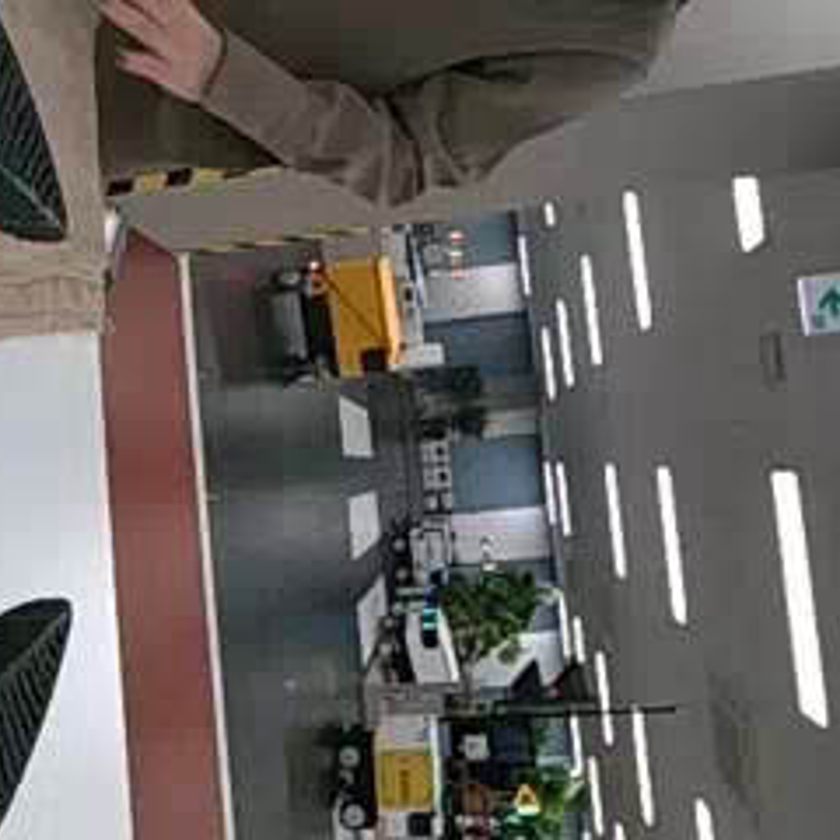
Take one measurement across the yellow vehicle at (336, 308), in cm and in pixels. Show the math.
Real span ≈ 68.7 cm
Edges: (331, 268), (345, 376)
Apparent span = sqrt((345 - 331)^2 + (376 - 268)^2) = 109 px
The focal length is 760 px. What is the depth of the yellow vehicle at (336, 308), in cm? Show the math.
Distance = focal length * real span / apparent span = 760 * 68.7 / 109 = 479.0 cm
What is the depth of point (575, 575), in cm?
898.4
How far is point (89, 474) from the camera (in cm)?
60.0
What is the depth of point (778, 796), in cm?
436.7
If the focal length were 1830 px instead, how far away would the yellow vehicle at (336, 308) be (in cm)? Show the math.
Distance = focal length * real span / apparent span = 1830 * 68.7 / 109 = 1153.4 cm
